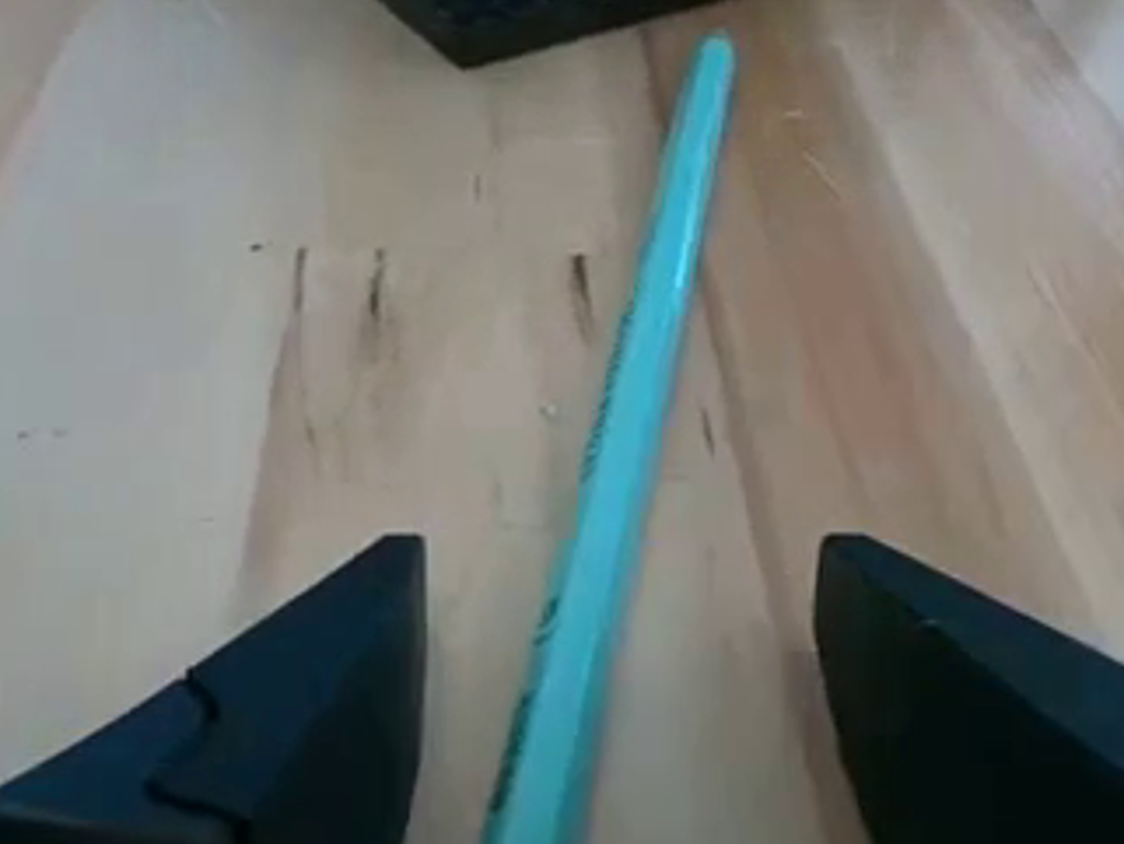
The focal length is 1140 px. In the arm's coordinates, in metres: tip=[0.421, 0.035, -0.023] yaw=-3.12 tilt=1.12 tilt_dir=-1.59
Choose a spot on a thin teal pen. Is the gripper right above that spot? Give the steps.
Thin teal pen: at (625, 439)
Going straight down, the gripper lands at: (634, 594)
Gap right in the picture ≈ -0.003 m
Gap up in the picture ≈ 0.010 m
Picture right, in the arm's axes = (cos(yaw), sin(yaw)) = (cos(-3.12), sin(-3.12)) = (-1.000, -0.022)
Picture up, in the arm's axes = (-sin(yaw), cos(yaw)) = (0.022, -1.000)
Move = gap right × picture right + gap up × picture up = -0.003 × (-1.000, -0.022) + 0.010 × (0.022, -1.000) = (0.003, -0.010) m
Target = tip + move = (0.421, 0.035) + (0.003, -0.010) = (0.424, 0.025) m
Distance to move = √(0.003² + (-0.010)²) = 0.010 m
Lined up (within 0.02 m)? 0.010 < 0.02, so yes
